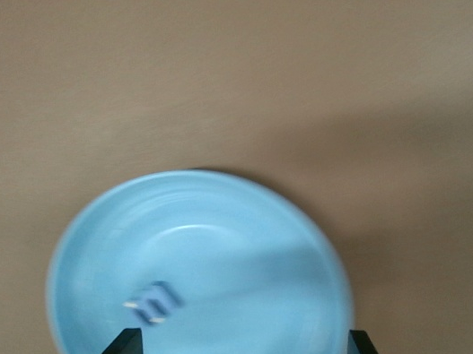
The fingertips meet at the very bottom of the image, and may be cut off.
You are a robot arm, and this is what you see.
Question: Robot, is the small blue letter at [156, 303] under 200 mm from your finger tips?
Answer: Yes.

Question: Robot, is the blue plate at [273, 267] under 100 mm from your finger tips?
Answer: Yes.

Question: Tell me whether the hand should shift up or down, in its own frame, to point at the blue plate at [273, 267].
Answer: Up.

